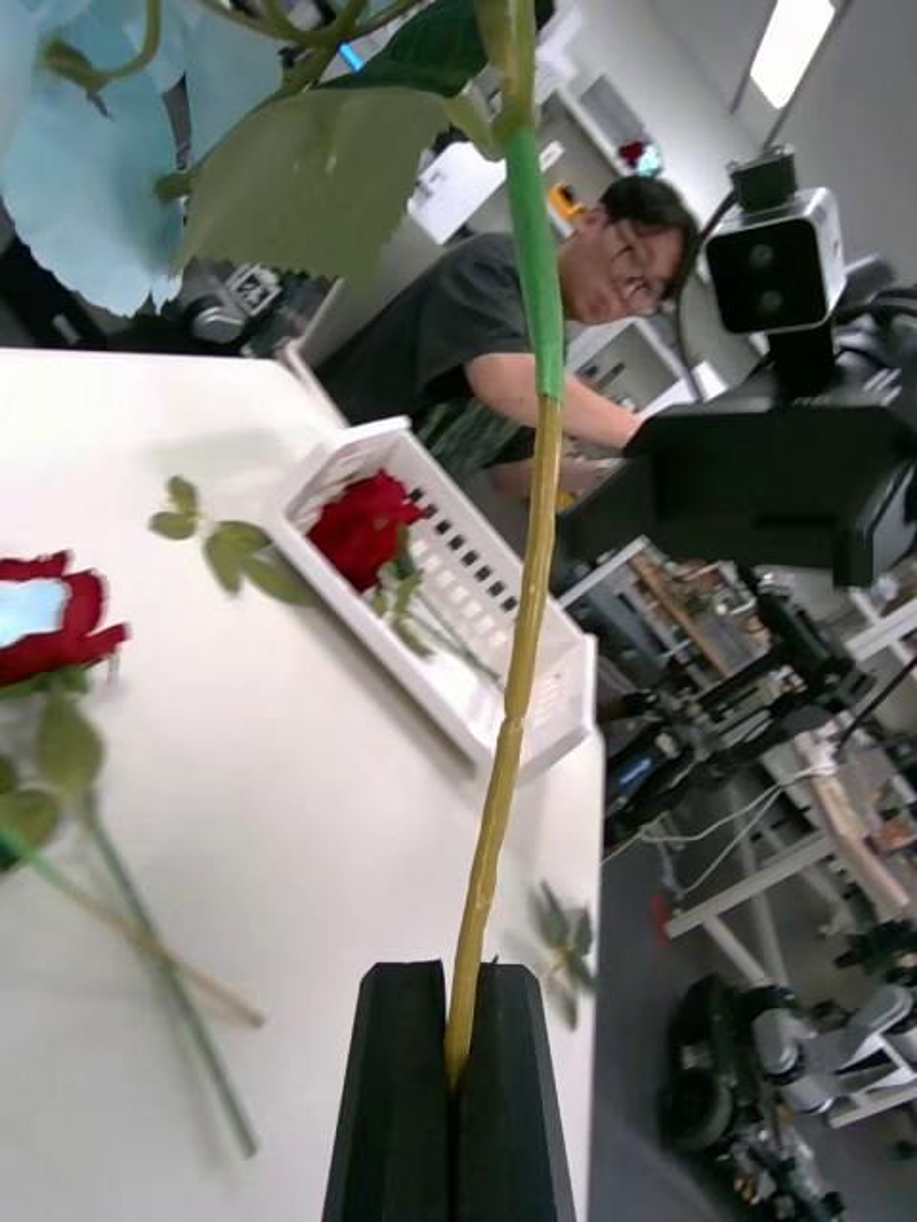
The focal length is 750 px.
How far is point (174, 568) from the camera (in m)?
0.57
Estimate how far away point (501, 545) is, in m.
0.91
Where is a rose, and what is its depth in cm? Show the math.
Location: (362, 527)
Endpoints: (339, 496), (396, 553)
Apparent size = √((396 - 339)² + (553 - 496)²) = 81 px
Actual size ≈ 7.6 cm
Distance from the camera = focal length × actual size / apparent size = 750 × 7.6 / 81 = 70.4 cm
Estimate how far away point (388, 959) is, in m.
0.49
